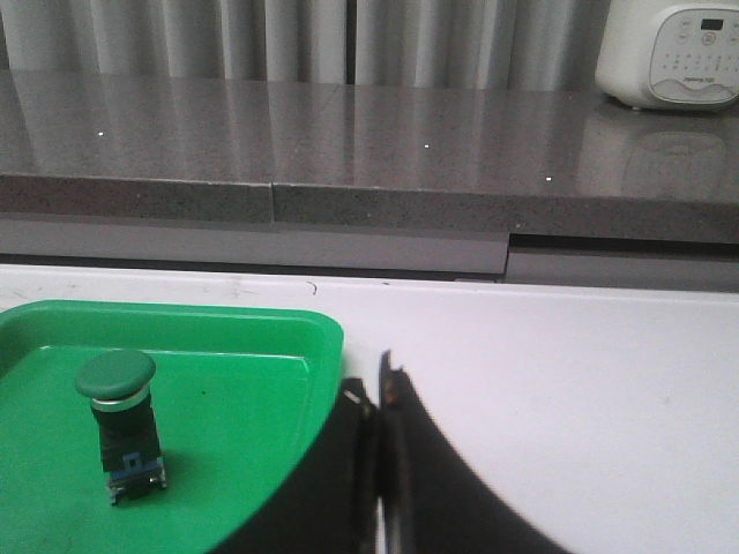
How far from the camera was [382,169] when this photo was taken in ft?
1.90

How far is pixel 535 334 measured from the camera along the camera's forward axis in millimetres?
482

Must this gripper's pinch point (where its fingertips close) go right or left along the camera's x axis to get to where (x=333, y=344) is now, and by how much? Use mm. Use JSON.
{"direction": "left", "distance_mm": 27}

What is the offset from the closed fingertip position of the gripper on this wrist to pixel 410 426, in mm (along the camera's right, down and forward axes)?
(4, -6, -27)

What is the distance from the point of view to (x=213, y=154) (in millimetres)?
604

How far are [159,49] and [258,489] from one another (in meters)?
1.02

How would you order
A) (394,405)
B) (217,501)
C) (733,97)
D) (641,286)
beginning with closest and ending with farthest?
(394,405) < (217,501) < (641,286) < (733,97)

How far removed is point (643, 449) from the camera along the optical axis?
36.2 centimetres

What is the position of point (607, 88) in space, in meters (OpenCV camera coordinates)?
(0.394, -0.285, 0.933)

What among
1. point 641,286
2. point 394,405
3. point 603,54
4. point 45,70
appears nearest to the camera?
point 394,405

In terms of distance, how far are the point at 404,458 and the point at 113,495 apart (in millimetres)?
286

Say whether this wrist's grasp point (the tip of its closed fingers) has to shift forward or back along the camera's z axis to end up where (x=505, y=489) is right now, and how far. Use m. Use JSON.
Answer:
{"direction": "forward", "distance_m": 0.214}

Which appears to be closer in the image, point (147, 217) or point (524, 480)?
point (524, 480)

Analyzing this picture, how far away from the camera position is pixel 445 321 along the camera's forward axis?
1.631ft

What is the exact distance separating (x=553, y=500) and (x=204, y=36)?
3.422 feet

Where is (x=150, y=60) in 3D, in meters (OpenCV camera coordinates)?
(-0.425, -0.401, 1.132)

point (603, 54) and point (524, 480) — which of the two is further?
point (603, 54)

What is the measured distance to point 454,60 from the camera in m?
1.10

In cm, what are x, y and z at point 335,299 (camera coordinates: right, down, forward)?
(-2.8, 3.3, 52.5)

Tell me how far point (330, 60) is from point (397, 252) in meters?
0.65

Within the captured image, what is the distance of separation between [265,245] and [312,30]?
0.66 metres

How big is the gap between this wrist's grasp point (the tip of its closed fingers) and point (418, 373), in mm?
318

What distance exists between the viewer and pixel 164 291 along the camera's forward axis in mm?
529

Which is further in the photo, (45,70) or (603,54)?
(45,70)

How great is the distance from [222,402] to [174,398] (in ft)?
0.11

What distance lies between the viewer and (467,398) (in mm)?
403

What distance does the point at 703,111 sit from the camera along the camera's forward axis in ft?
2.92
